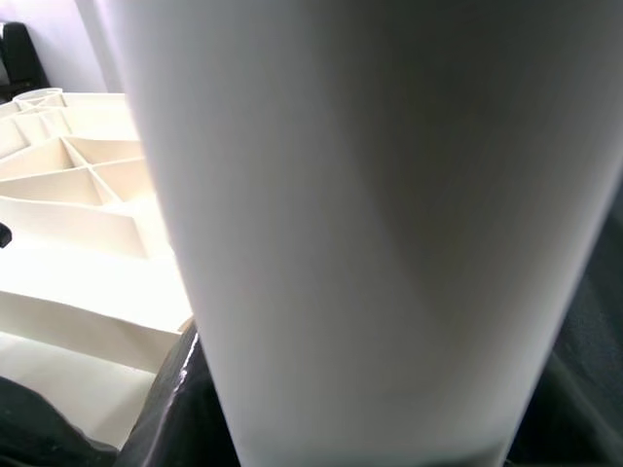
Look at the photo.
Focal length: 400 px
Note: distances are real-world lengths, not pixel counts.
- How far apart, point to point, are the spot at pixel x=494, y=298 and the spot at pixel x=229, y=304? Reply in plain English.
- Straight-line distance, the spot at pixel x=494, y=298 to the spot at pixel x=229, y=304: 0.035 m.
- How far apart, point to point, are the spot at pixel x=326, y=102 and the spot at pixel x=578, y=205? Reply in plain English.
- Straight-line distance, the spot at pixel x=326, y=102 to the spot at pixel x=578, y=205: 0.032 m.
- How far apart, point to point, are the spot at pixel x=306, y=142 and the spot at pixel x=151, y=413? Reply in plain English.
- Straight-line distance, the spot at pixel x=306, y=142 to the spot at pixel x=151, y=413: 0.046 m.
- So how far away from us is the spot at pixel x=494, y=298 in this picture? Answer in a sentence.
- Relative to the camera, the spot at pixel x=494, y=298 sits at a depth of 0.050 m.
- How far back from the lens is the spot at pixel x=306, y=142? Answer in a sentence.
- The distance from the camera to the spot at pixel x=306, y=142 is 0.040 m.
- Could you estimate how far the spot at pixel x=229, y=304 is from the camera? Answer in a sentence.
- Relative to the camera, the spot at pixel x=229, y=304 sits at a depth of 0.054 m.
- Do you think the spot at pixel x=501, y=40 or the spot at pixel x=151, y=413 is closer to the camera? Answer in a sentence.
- Checking the spot at pixel x=501, y=40 against the spot at pixel x=151, y=413, the one with less depth is the spot at pixel x=501, y=40.
